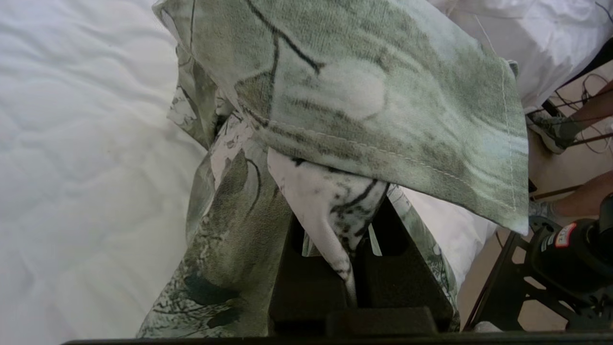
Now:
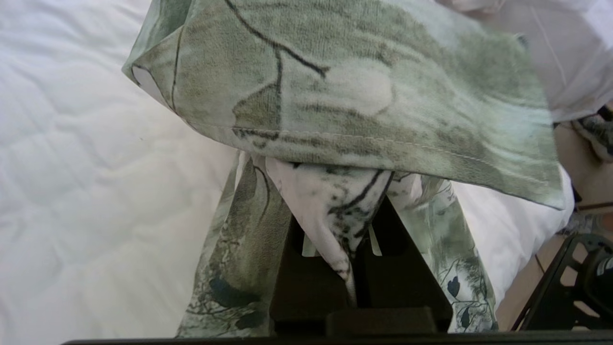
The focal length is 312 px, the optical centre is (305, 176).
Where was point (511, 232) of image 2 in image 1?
[466, 219]
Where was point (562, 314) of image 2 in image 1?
[513, 288]
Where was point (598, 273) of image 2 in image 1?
[542, 249]
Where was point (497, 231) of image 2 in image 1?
[453, 218]
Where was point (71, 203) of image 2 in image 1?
[40, 217]
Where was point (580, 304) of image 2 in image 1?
[529, 279]
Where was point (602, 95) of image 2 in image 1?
[542, 92]
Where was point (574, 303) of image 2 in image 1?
[525, 278]
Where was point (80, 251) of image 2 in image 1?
[51, 263]
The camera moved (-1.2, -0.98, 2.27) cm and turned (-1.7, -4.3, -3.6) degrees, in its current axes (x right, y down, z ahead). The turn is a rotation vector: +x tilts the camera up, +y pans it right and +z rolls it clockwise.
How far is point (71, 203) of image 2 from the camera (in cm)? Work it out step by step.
Same point in image 1: (40, 217)
Lens distortion: small
With the camera's turn undone = (40, 217) rotated by (1.7, 4.3, 3.6) degrees = (77, 191)
Shift in y = 191 - 203 = -12 px
Pixels from centre = 191 - 176 = 15 px
Depth = (focal length · move down - pixels from centre · move ahead) / shift = (312 · (-0.98) - 15 · 2.27) / (-12) = (-305.76 - 34.05) / (-12) = -339.81 / (-12) = 28.3 cm
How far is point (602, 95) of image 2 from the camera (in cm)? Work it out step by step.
Same point in image 1: (542, 92)
Lens distortion: small
With the camera's turn undone = (542, 92) rotated by (1.7, 4.3, 3.6) degrees = (589, 93)
Shift in x = 589 - 602 = -13 px
Pixels from centre = 589 - 305 = 284 px
Depth = (focal length · move right - pixels from centre · move ahead) / shift = (312 · (-1.2) - 284 · 2.27) / (-13) = (-374.4 - 644.68) / (-13) = -1019.08 / (-13) = 78.4 cm
